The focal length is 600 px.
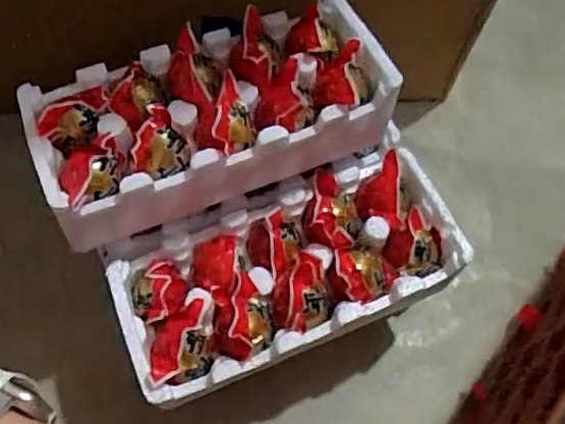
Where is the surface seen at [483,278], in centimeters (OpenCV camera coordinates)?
(21.9, 7.3, 68.6)

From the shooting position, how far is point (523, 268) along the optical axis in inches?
27.11

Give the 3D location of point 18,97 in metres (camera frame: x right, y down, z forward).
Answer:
(-0.200, -0.087, 0.441)

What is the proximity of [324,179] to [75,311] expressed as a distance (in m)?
0.36

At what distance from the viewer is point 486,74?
0.86 m

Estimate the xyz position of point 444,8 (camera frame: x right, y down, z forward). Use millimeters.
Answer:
(167, -211, 638)

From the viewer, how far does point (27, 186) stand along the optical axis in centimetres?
69.8

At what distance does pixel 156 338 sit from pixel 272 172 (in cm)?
16.4

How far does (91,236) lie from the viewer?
0.45m

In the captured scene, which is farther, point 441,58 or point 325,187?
point 441,58

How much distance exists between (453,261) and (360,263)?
0.257ft

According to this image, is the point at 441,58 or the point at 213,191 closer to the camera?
the point at 213,191

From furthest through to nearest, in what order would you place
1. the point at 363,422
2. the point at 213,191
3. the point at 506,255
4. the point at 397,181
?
the point at 506,255
the point at 363,422
the point at 397,181
the point at 213,191

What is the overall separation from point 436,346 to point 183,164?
1.129ft

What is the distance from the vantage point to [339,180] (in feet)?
1.78

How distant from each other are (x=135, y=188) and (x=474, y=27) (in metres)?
0.43

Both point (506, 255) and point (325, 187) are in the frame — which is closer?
point (325, 187)

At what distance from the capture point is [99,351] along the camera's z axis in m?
0.71

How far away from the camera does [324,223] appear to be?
0.52m

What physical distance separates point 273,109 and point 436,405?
1.097 feet

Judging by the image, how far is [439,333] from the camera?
0.65m

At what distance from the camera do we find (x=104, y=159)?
16.94 inches

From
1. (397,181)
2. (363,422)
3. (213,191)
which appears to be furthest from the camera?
(363,422)
